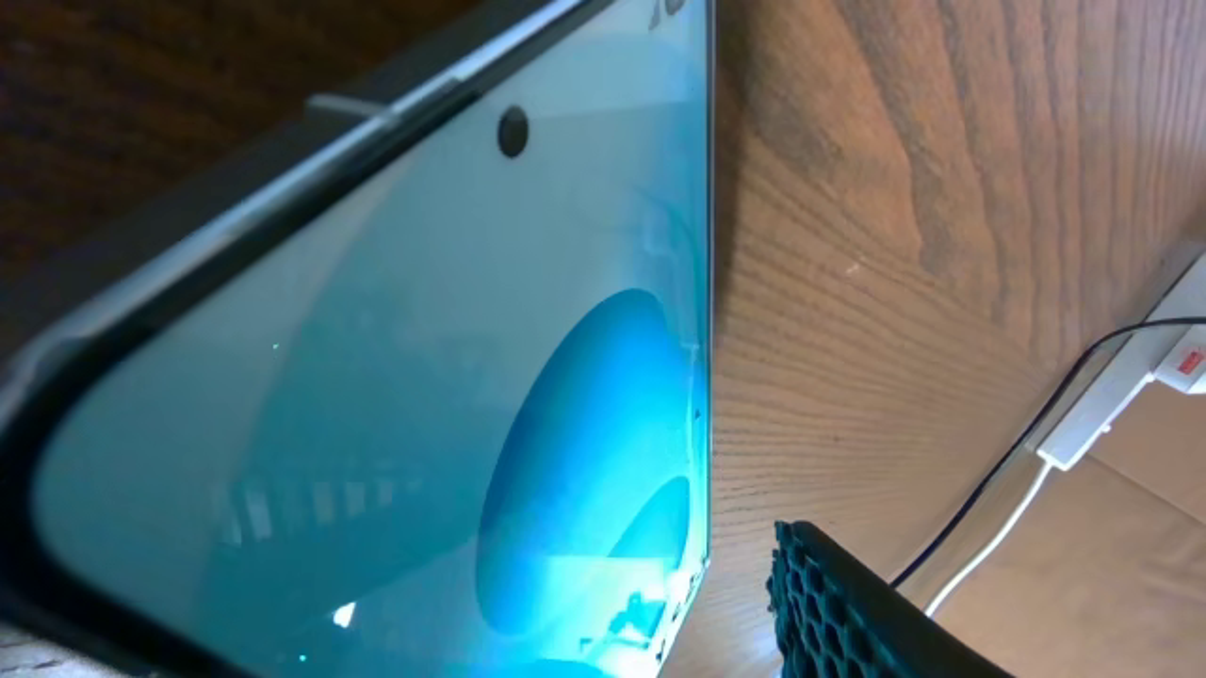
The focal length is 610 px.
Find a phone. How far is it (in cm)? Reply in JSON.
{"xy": [358, 420], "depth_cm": 5.6}
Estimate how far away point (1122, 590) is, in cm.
77.4
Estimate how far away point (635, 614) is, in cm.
12.0
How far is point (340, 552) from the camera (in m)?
0.06
